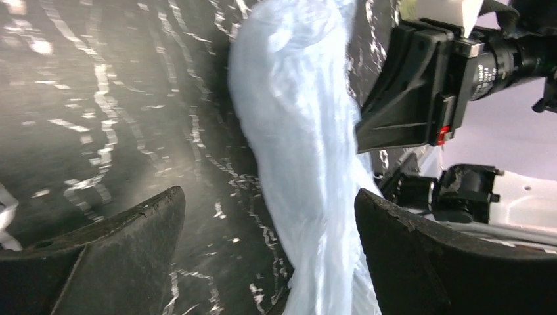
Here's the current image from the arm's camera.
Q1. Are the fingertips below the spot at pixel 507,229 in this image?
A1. Nope

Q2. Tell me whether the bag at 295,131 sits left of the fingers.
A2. Nope

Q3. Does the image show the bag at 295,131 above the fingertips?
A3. Yep

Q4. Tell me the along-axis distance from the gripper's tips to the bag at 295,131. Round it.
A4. Roughly 6 centimetres

